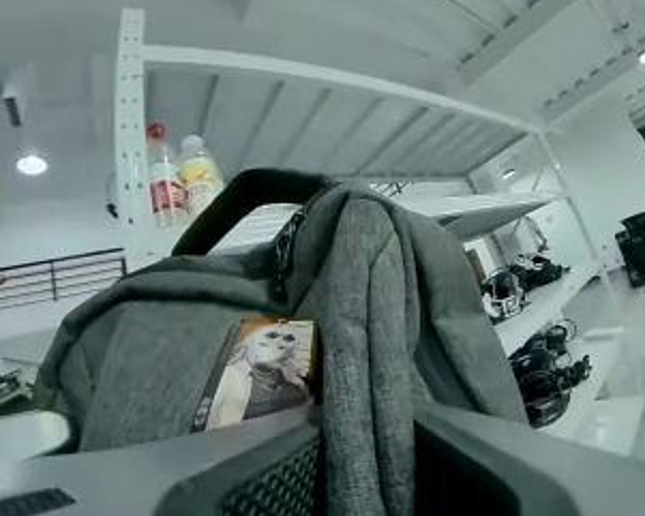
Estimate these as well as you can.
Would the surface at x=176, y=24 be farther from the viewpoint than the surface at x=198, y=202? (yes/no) Yes.
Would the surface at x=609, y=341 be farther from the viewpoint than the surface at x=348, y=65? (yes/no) No.
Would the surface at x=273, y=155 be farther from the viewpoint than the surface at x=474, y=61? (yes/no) No.
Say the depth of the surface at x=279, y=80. 0.77 m.
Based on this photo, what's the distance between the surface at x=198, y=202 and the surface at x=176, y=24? 1.58 m.
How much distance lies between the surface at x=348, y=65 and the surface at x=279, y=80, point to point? 1.76 m.
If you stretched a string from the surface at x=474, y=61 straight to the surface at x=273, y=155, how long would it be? 2.32 m.
